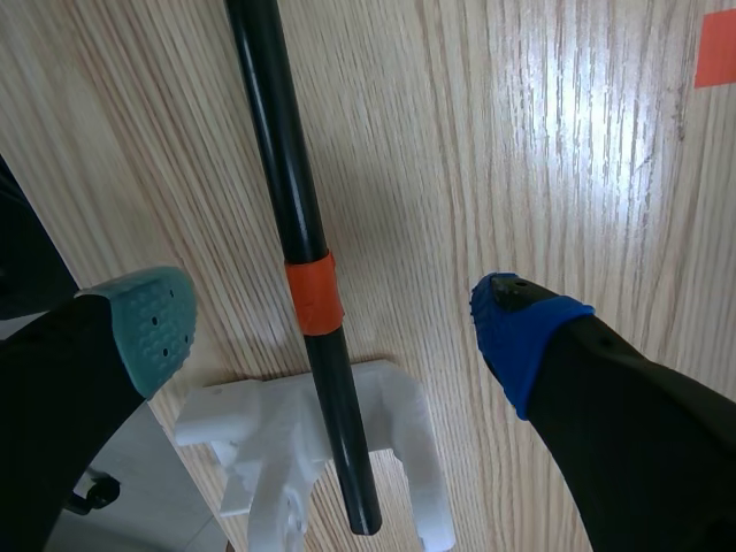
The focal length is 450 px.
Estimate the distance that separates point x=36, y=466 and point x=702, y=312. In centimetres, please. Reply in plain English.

Around 19.2 cm, point to point.

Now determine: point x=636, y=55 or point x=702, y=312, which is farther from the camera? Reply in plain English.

point x=702, y=312

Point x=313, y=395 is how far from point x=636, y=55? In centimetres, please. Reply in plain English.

My estimate is 14.3 cm.

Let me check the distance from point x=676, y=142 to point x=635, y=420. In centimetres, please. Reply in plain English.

Somewhere around 10.0 cm.

